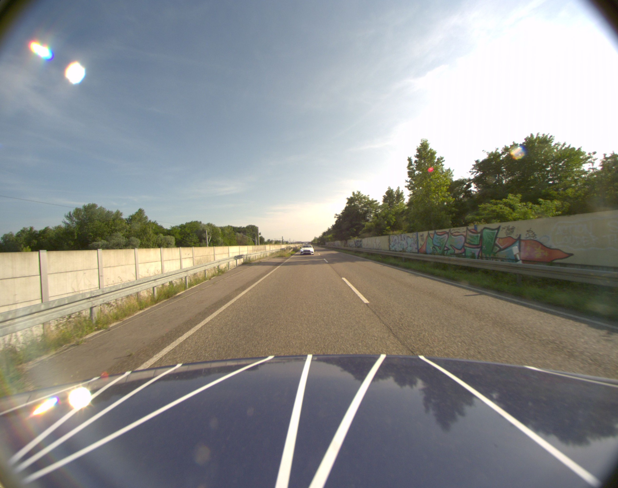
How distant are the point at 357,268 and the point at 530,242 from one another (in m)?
7.73

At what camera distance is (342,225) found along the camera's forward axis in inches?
1863

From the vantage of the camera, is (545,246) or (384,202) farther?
(384,202)

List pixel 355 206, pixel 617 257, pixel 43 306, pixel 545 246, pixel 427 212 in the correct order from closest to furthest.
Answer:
pixel 617 257, pixel 545 246, pixel 43 306, pixel 427 212, pixel 355 206

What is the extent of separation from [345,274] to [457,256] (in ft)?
22.0

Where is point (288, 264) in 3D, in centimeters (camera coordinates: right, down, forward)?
(-178, 146, 1764)

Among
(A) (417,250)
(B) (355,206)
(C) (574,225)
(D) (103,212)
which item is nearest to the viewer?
(C) (574,225)

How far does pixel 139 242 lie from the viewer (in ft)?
190

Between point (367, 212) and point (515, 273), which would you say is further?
point (367, 212)

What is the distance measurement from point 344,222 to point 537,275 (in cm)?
5030

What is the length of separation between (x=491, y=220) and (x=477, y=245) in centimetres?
1049

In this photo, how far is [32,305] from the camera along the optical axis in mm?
8889

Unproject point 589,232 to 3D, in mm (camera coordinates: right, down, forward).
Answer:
(8414, -426, 6530)

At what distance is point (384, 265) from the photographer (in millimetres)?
14459

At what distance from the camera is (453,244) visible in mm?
12755

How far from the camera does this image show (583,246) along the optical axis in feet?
21.9

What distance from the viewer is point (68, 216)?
2403 inches

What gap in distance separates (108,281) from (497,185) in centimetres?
3598

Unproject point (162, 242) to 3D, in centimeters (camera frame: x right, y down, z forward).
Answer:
(-4674, -135, 6847)

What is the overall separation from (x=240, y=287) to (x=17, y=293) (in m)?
8.72

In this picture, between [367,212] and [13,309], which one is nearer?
[13,309]

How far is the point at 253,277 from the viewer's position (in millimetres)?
10974

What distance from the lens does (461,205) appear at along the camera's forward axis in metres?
29.0
